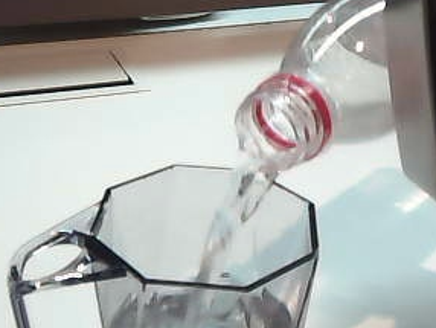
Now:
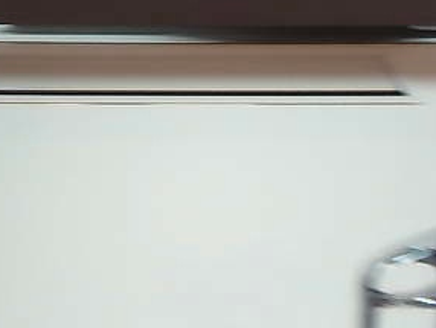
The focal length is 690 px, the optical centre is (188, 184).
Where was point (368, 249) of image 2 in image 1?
hidden
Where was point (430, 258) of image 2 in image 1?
[69, 239]
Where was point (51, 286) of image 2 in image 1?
out of view
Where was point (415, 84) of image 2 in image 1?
[142, 73]
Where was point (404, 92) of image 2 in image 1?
[131, 81]
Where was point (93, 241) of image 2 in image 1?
out of view
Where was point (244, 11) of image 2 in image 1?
out of view
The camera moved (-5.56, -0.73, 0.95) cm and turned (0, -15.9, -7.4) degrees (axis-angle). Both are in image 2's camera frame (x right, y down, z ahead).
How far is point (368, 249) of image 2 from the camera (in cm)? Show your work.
Same point in image 1: hidden, so can't triangulate
Estimated depth ~ 40.6 cm
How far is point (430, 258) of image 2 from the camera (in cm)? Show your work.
Same point in image 1: (69, 239)
Lens distortion: small
Corrected for the turn = (69, 239) rotated by (0, 15.9, 7.4) degrees = (255, 235)
Disparity in x = 255 - 430 = -175 px
Pixels from centre = 255 - 188 = 67 px
Depth = (focal length * move right - pixels from centre * move ahead) / disparity = (690 * (-5.56) - 67 * 0.95) / (-175) = (-3836.4 - 63.65) / (-175) = -3900.05 / (-175) = 22.3 cm
